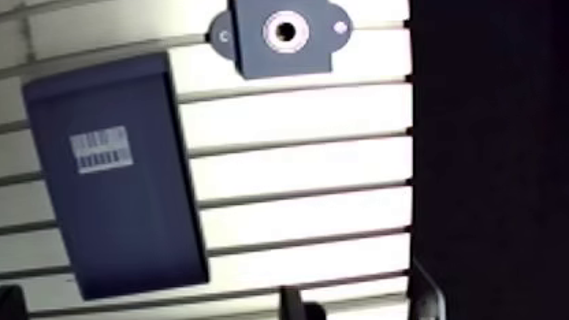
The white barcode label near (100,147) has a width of 3.5 cm.
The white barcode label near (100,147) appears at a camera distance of 44.2 cm.
